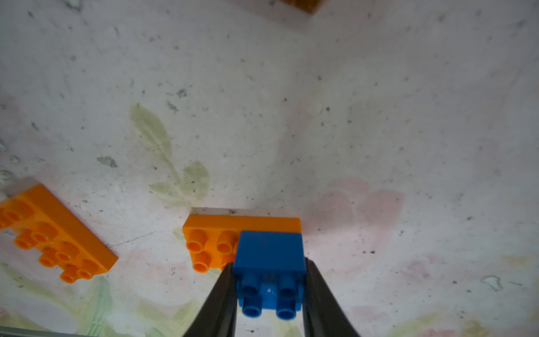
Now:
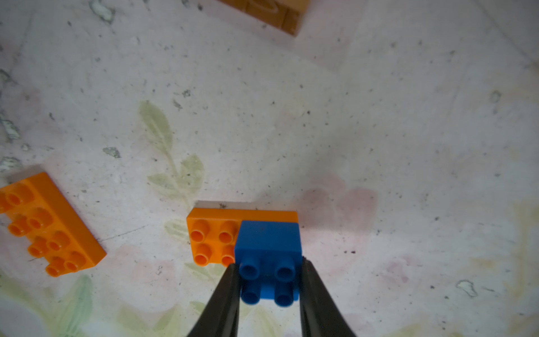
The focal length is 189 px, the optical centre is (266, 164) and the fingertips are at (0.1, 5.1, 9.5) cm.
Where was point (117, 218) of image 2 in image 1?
[123, 225]
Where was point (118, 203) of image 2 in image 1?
[122, 211]
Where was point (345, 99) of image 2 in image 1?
[373, 91]
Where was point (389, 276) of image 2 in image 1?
[409, 273]
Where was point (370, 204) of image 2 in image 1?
[396, 205]
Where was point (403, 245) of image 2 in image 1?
[428, 245]
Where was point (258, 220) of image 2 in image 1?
[258, 230]
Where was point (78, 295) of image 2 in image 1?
[98, 292]
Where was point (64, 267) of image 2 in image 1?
[78, 275]
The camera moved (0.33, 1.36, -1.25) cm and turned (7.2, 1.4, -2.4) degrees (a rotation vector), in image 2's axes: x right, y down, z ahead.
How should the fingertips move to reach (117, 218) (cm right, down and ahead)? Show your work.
In image 1: (123, 225)
Lens distortion: small
With the camera's turn undone = (123, 225) rotated by (-7.2, -1.4, 2.4) degrees = (105, 247)
Parallax in y = 247 - 218 = 29 px
Pixels from centre = 247 - 164 = 83 px
Depth = (focal length × move down - pixels from centre × move ahead) / parallax = (189 × 1.36 - 83 × (-1.25)) / 29 = (257.04 - (-103.75)) / 29 = 360.79 / 29 = 12.4 cm
Right of the camera ≈ -9.8 cm
Down from the camera ≈ 3.3 cm
Offset = (right, down, depth) - fingertips = (-9.8, 3.3, 12.4) - (0.1, 5.1, 9.5) = (-9.9, -1.8, 2.9) cm
Between the fingers? no
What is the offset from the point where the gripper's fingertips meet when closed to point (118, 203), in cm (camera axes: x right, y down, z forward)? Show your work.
In image 1: (122, 211)
Lens distortion: small
With the camera's turn undone = (122, 211) rotated by (-7.2, -1.4, 2.4) degrees = (106, 232)
Parallax in y = 232 - 203 = 29 px
Pixels from centre = 232 - 164 = 68 px
Depth = (focal length × move down - pixels from centre × move ahead) / parallax = (189 × 1.36 - 68 × (-1.25)) / 29 = (257.04 - (-85)) / 29 = 342.04 / 29 = 11.8 cm
Right of the camera ≈ -9.3 cm
Down from the camera ≈ 2.2 cm
Offset = (right, down, depth) - fingertips = (-9.3, 2.2, 11.8) - (0.1, 5.1, 9.5) = (-9.4, -2.9, 2.3) cm
Between the fingers? no
